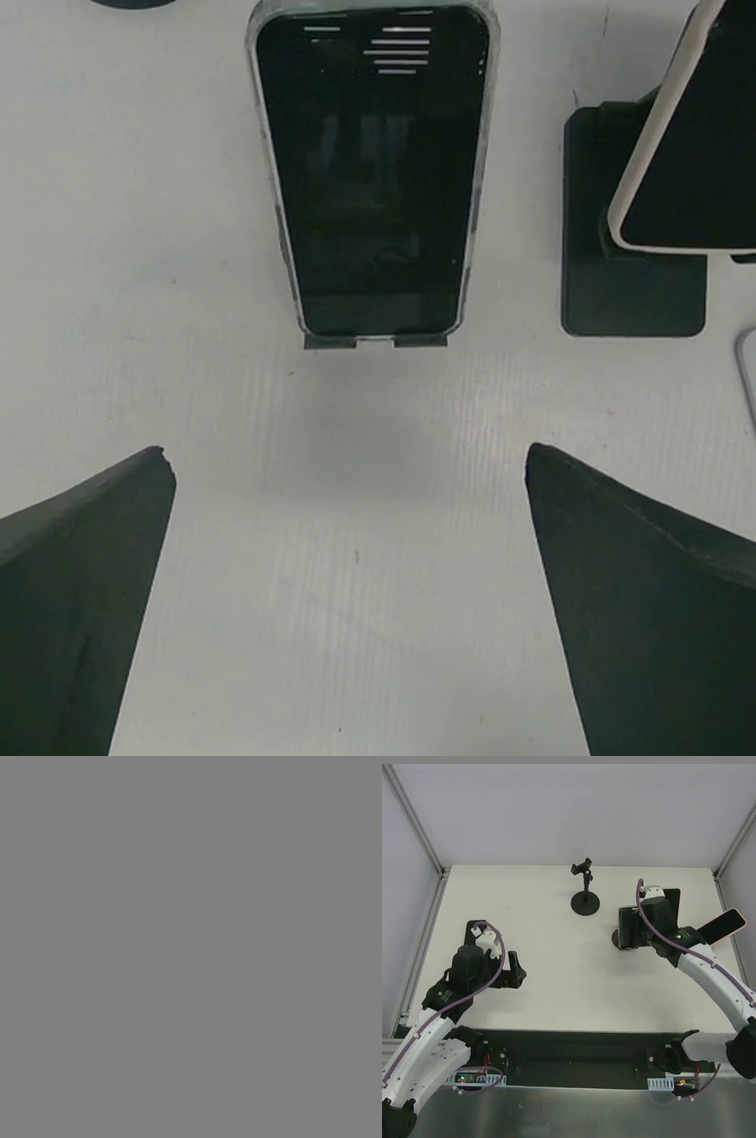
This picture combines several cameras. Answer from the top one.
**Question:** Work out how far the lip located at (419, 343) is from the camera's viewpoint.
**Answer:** About 290 mm

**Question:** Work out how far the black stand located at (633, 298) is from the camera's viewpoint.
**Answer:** About 314 mm

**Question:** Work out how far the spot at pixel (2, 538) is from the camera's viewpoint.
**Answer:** About 87 mm

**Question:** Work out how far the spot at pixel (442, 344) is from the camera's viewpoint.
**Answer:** About 290 mm

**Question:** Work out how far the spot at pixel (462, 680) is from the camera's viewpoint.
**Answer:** About 322 mm

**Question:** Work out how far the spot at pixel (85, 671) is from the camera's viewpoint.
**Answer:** About 100 mm

